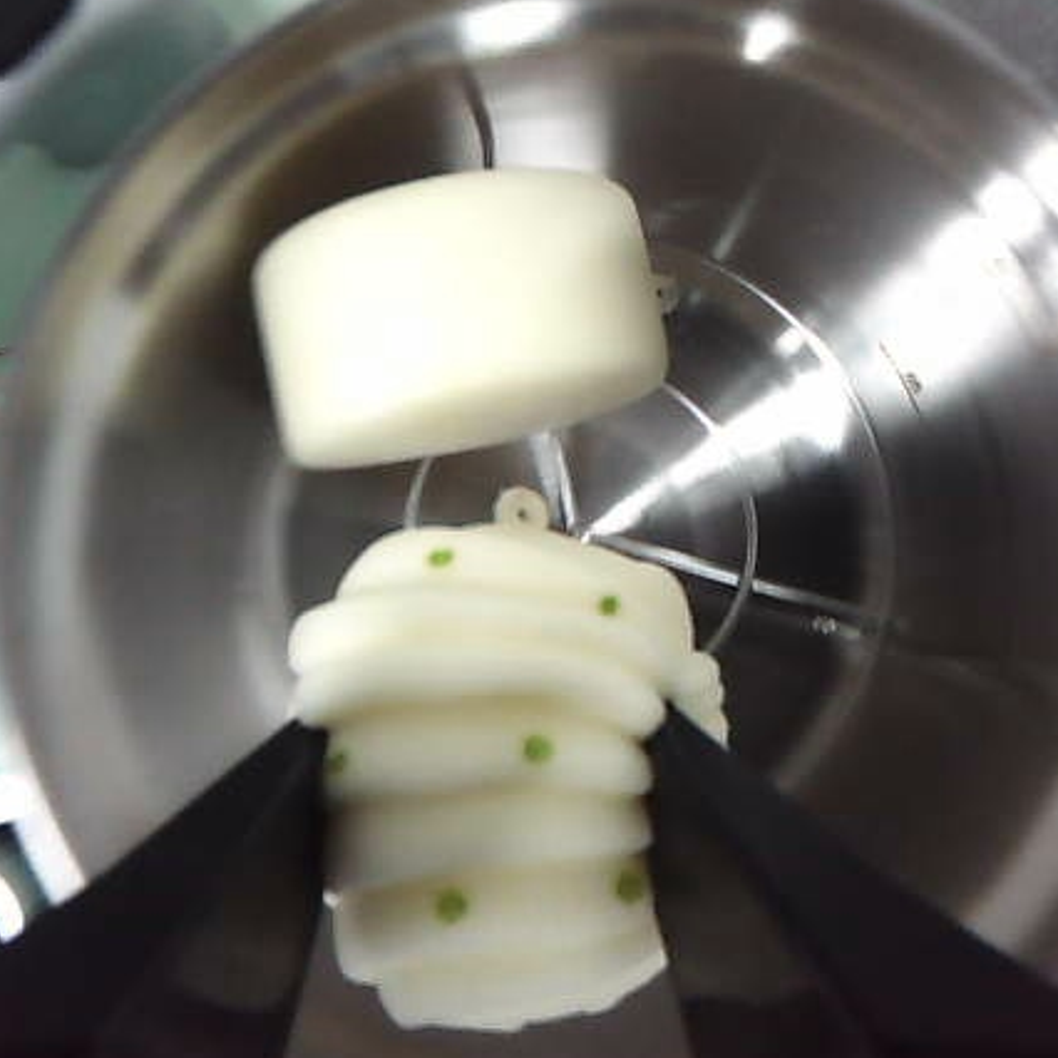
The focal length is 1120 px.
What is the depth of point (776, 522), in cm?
19.5
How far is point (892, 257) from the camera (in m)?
0.167
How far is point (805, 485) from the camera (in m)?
0.193
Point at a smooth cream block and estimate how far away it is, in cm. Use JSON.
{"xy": [475, 309], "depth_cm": 15.7}
